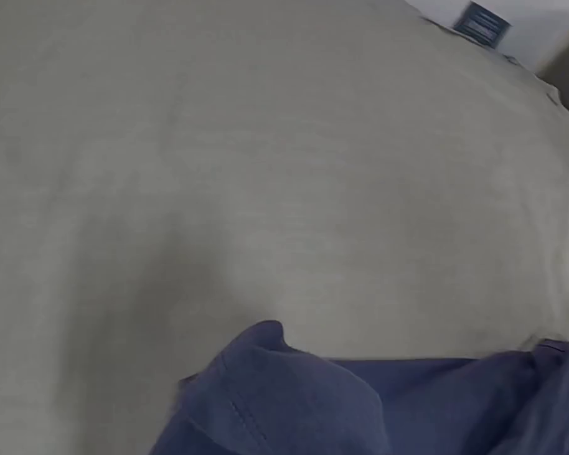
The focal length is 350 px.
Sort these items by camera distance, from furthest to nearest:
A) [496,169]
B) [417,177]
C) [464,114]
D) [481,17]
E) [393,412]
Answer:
[481,17] → [464,114] → [496,169] → [417,177] → [393,412]

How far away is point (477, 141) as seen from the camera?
50.1 cm

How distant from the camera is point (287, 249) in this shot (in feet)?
0.988

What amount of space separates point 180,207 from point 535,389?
0.370 meters

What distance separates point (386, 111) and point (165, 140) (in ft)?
0.969

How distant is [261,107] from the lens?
399 millimetres

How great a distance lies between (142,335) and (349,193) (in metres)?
0.235

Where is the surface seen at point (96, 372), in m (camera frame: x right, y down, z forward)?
(-0.133, 0.090, 0.209)

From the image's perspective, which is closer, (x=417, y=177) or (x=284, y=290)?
(x=284, y=290)

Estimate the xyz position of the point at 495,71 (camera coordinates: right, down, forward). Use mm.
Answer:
(528, -451, 784)

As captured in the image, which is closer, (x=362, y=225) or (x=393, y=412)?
(x=393, y=412)

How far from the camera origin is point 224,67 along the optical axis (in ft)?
1.413

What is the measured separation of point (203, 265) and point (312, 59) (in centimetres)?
37.2

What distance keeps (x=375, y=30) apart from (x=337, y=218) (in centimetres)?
54.1

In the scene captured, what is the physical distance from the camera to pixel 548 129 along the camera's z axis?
25.89 inches

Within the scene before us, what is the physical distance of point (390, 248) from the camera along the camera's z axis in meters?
0.330

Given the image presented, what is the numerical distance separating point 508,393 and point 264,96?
1.353ft

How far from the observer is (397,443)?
20.9 cm

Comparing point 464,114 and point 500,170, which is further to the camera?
point 464,114

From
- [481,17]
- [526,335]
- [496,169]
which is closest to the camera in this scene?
[526,335]

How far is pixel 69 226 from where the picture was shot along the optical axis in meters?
0.264

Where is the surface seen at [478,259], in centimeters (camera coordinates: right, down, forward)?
(21.8, 3.0, 35.8)

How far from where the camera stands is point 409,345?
0.277m
